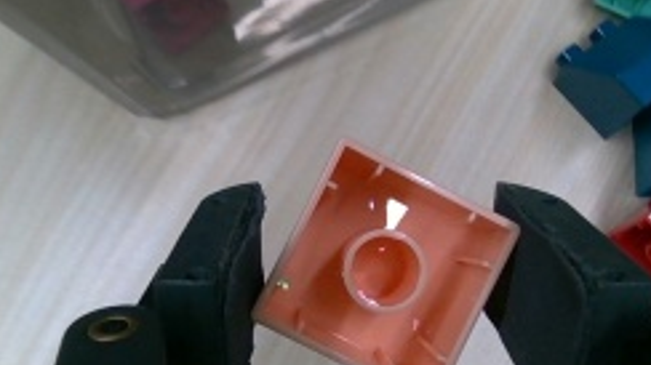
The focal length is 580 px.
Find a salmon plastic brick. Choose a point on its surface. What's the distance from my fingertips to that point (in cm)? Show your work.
Where the fingertips would meet: pixel (377, 240), depth ≈ 11.4 cm
Salmon plastic brick: pixel (380, 281), depth ≈ 9.6 cm
Forward = object depth - fingertip depth = 9.6 - 11.4 = -1.8 cm
Right of the fingertips ≈ -0.1 cm
Down from the fingertips ≈ 0.5 cm
Straight-line distance = √(forward² + right² + down²) = √((-1.8)² + (-0.1)² + 0.5²) = 1.9 cm
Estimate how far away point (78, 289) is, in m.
0.212
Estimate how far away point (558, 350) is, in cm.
7.9
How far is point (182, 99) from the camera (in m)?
0.219
